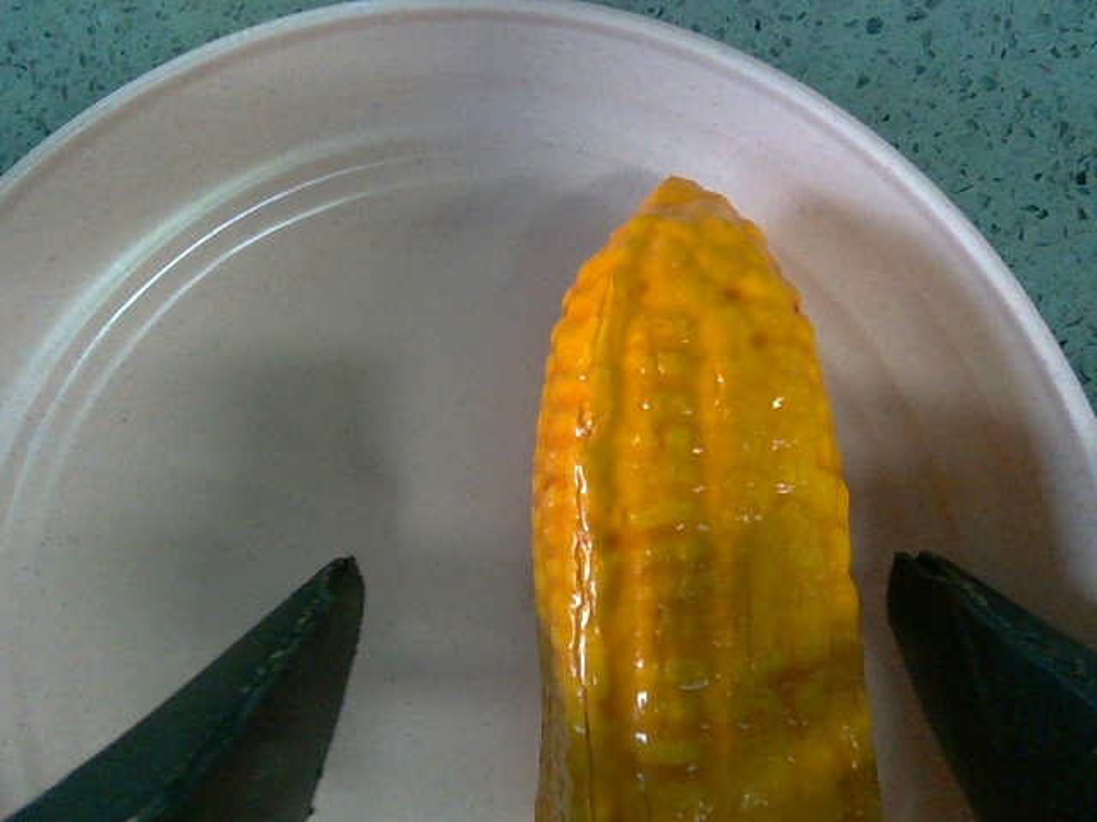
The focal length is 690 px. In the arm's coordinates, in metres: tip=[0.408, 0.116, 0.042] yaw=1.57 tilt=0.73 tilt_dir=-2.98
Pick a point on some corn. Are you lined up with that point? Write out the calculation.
Corn: at (695, 514)
Where the gripper would land if it went straight down: (602, 572)
Gap right in the picture ≈ 0.012 m
Gap up in the picture ≈ 0.007 m
Picture right, in the arm's axes = (cos(yaw), sin(yaw)) = (cos(1.57), sin(1.57)) = (0.001, 1.000)
Picture up, in the arm's axes = (-sin(yaw), cos(yaw)) = (-1.000, 0.001)
Move = gap right × picture right + gap up × picture up = 0.012 × (0.001, 1.000) + 0.007 × (-1.000, 0.001) = (-0.007, 0.012) m
New position = tip + move = (0.408, 0.116) + (-0.007, 0.012) = (0.401, 0.128) m
Distance to move = √((-0.007)² + 0.012²) = 0.014 m
Lined up (within 0.02 m)? 0.014 < 0.02, so yes
